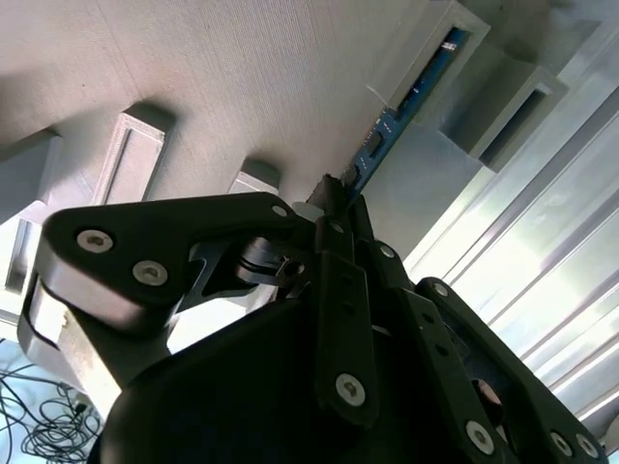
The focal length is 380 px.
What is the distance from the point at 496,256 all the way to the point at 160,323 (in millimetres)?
174

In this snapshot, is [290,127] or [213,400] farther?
[290,127]

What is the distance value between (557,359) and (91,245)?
26.4 cm

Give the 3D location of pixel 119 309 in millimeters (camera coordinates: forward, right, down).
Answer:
(71, -35, 15)

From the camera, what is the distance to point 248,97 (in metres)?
0.145

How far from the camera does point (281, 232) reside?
0.112m

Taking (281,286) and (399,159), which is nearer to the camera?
(281,286)

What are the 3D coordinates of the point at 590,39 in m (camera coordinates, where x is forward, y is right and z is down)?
(0.142, 0.106, -0.071)

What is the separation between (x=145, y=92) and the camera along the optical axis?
0.470 feet

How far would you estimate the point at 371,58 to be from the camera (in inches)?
5.47

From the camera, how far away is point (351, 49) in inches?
5.40

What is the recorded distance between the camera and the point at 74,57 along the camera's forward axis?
137 mm

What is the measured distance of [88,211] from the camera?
0.278 ft

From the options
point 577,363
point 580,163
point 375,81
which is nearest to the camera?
point 375,81

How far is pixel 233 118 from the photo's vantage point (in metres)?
0.149

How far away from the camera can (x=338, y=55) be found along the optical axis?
13.8cm

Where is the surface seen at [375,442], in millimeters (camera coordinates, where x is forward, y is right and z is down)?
(66, 12, 37)

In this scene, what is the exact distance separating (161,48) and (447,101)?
10.8 centimetres

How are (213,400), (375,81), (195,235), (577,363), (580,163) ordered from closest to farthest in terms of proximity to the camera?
(213,400), (195,235), (375,81), (580,163), (577,363)

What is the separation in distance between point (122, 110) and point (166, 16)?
0.129ft

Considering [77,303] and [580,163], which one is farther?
[580,163]

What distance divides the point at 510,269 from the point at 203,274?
0.165 meters

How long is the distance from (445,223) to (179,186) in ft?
0.406
